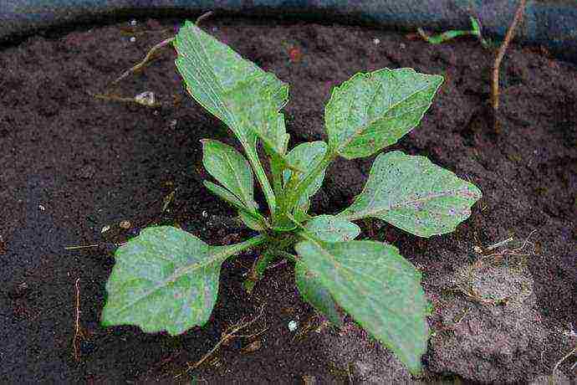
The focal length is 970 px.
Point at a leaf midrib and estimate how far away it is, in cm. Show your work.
Position in the image: (385, 113)
Opposite edges: (337, 147), (431, 84)
Size in pixels = √((431 - 337)² + (147 - 84)²) = 113 px
Actual size ≈ 5.5 cm
Depth = focal length × actual size / size in pixels = 970 × 5.5 / 113 = 47.2 cm
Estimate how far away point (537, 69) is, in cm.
64.0
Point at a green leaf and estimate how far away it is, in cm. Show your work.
Position in the image: (226, 88)
Opposite edges: (186, 23), (274, 210)
Size in pixels = √((274 - 186)² + (210 - 23)²) = 207 px
Actual size ≈ 10.5 cm
Depth = focal length × actual size / size in pixels = 970 × 10.5 / 207 = 49.2 cm
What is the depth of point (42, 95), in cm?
58.8
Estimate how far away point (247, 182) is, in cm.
49.9
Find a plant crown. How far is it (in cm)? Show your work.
Position in the image: (289, 229)
Opposite edges: (115, 253), (473, 186)
Size in pixels = √((473 - 115)² + (253 - 186)²) = 364 px
Actual size ≈ 17.6 cm
Depth = focal length × actual size / size in pixels = 970 × 17.6 / 364 = 46.9 cm
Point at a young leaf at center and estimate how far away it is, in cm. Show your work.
Position in the image: (307, 163)
Opposite edges: (299, 220), (308, 142)
Size in pixels = √((308 - 299)² + (220 - 142)²) = 79 px
Actual size ≈ 4.1 cm
Depth = focal length × actual size / size in pixels = 970 × 4.1 / 79 = 50.3 cm
